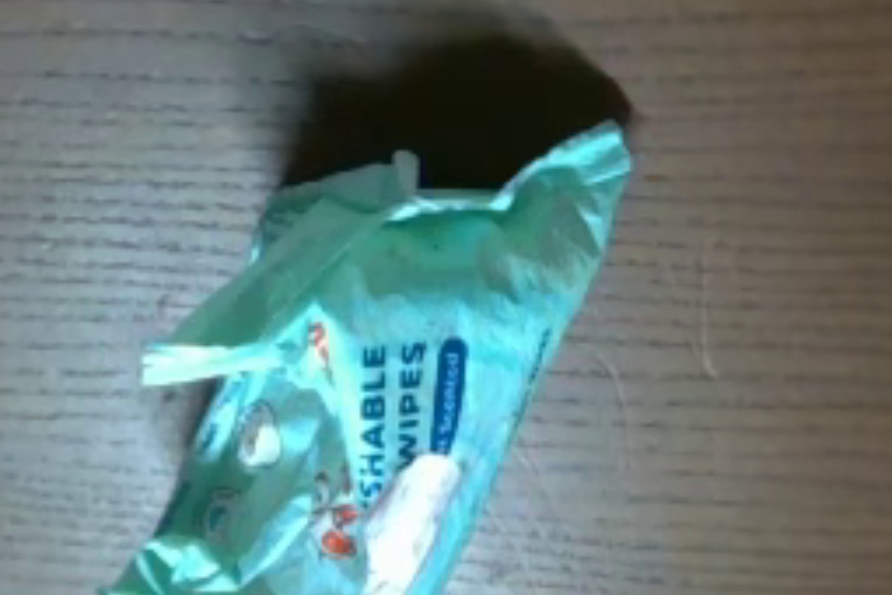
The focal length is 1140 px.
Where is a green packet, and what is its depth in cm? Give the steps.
Position in the image: (372, 341)
Edge pixels: (181, 328), (493, 477)
Apparent size = √((493 − 181)² + (477 − 328)²) = 346 px
Real size ≈ 5.3 cm
Depth = focal length × real size / apparent size = 1140 × 5.3 / 346 = 17.5 cm
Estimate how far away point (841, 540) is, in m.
0.21
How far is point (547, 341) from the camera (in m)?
0.17
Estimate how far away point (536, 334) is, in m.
0.17
